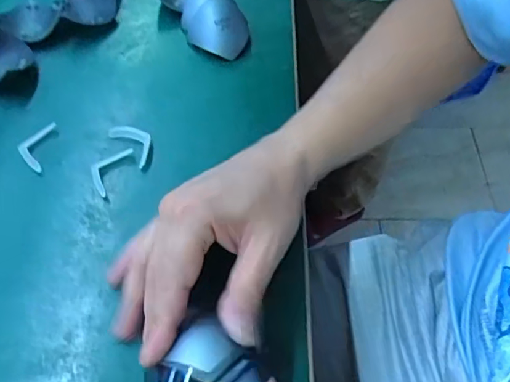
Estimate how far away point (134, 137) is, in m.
0.395
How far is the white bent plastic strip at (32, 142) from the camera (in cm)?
39.5
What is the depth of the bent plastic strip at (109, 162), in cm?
38.5
